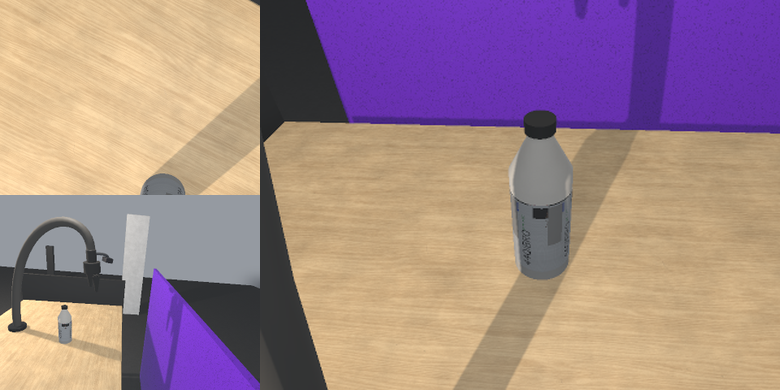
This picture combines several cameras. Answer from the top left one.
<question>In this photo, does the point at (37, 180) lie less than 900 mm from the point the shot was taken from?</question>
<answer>Yes</answer>
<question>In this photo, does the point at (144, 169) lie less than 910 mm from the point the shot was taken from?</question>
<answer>Yes</answer>
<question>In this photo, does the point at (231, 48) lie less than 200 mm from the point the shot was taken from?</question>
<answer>No</answer>
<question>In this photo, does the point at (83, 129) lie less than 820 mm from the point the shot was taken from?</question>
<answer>Yes</answer>
